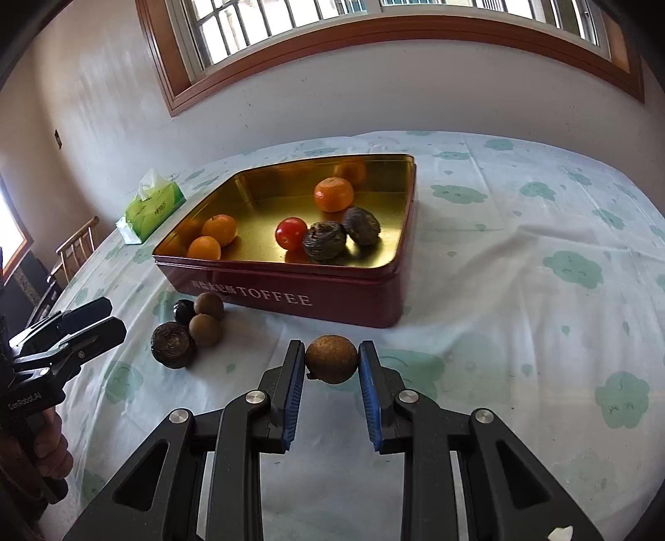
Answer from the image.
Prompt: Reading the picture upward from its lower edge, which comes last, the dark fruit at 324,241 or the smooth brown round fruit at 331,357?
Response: the dark fruit

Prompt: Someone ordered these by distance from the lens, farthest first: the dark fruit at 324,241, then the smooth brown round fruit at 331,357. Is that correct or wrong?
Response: correct

